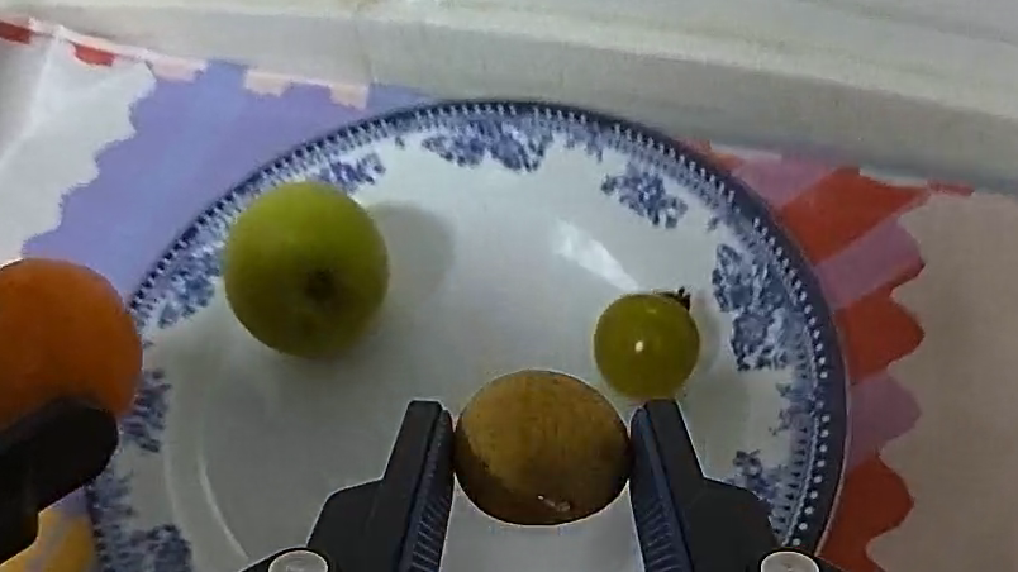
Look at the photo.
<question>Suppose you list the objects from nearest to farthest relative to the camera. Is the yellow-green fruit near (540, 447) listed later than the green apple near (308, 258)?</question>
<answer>no</answer>
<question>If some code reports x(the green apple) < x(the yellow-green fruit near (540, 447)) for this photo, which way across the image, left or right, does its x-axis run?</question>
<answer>right</answer>
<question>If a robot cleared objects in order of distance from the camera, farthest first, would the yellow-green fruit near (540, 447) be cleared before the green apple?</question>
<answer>no</answer>
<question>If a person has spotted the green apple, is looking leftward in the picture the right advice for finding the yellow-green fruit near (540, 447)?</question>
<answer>no</answer>
